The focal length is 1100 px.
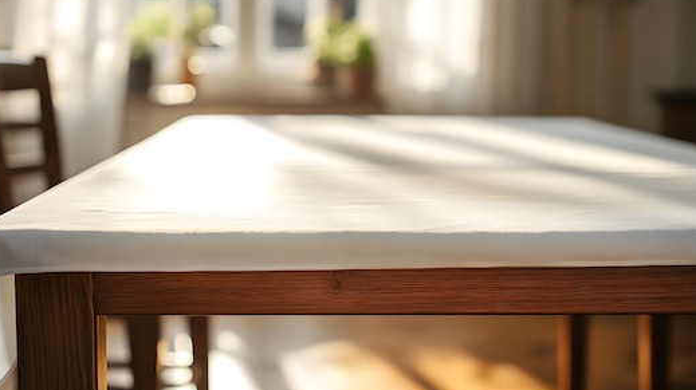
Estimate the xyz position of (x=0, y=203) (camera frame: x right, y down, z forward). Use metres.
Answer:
(-0.63, 0.01, 1.97)

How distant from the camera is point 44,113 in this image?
2.31 meters

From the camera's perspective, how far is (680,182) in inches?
59.9

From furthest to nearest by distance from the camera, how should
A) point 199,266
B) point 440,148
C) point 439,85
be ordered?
point 439,85 → point 440,148 → point 199,266

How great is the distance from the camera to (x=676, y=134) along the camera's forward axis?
417 centimetres

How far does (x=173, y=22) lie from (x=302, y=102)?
743 mm

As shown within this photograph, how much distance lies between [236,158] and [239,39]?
11.8 feet

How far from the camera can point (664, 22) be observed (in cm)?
525

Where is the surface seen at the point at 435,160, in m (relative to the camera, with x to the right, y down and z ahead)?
(0.15, -0.06, 1.90)

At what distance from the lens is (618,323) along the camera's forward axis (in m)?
3.82

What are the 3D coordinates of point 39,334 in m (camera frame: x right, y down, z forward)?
(-0.31, 0.14, 1.09)

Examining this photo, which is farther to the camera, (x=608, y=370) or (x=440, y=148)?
(x=608, y=370)

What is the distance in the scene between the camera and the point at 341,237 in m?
1.10

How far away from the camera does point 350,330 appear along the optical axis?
3626mm

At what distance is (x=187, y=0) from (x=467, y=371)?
2.94m

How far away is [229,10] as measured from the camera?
17.8 feet

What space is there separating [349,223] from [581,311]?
257 mm

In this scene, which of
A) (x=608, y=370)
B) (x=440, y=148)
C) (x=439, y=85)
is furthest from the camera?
(x=439, y=85)

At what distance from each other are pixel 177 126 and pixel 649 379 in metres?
1.24

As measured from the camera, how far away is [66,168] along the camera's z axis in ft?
17.0

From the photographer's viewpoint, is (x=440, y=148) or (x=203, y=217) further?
(x=440, y=148)

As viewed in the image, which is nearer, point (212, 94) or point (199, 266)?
point (199, 266)

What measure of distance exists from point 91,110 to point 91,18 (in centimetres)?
43
